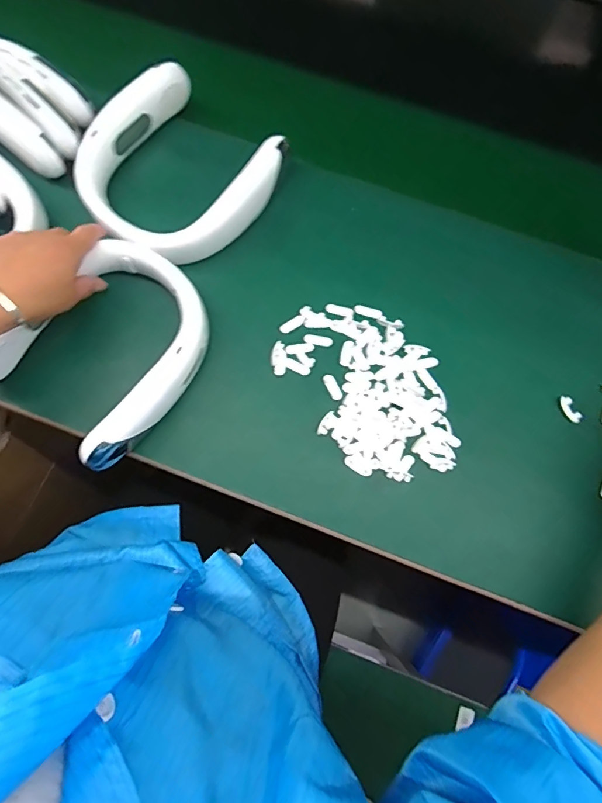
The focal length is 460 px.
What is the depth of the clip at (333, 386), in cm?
47.6
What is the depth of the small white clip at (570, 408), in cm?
47.6
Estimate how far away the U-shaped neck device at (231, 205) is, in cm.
50.5
